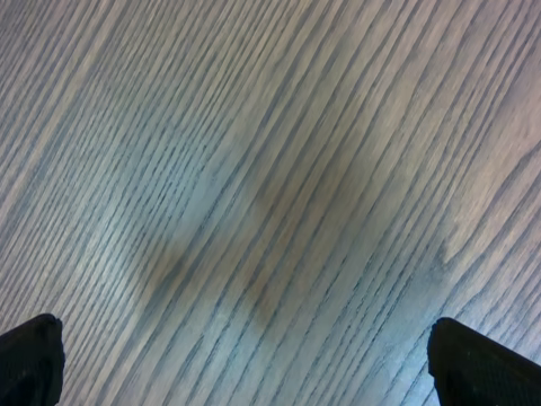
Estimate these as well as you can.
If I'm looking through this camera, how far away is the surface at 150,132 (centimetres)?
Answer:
The depth is 19.1 centimetres.
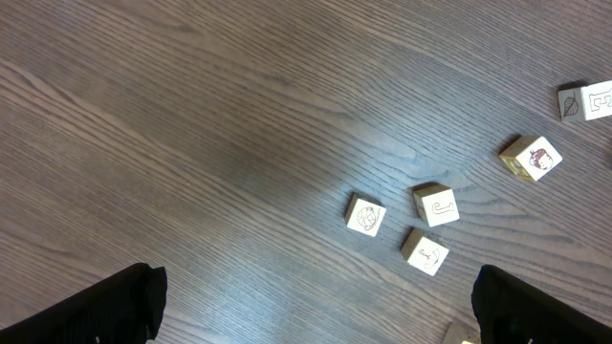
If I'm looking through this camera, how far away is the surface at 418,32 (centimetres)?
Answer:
The depth is 30.1 centimetres.
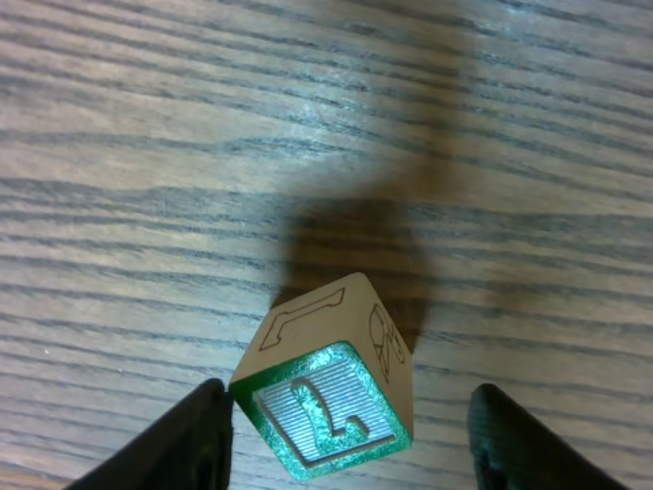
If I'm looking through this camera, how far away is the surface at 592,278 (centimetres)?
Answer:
The depth is 9.9 centimetres.
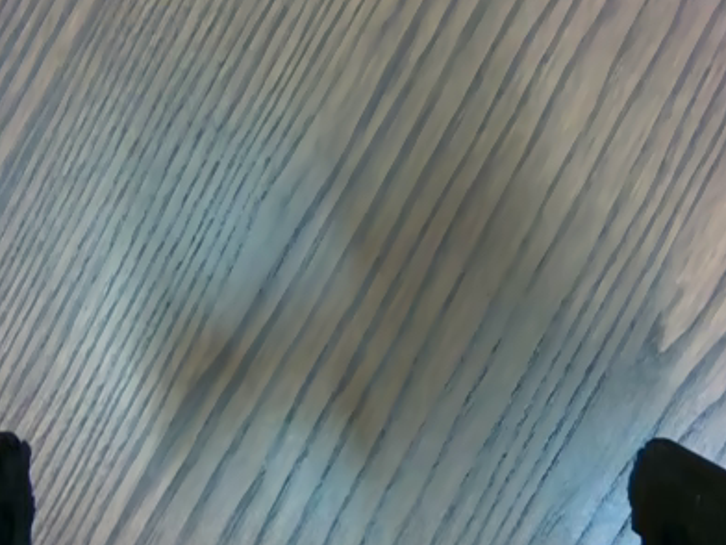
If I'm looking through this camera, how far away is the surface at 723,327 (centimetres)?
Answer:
The depth is 19.5 centimetres.
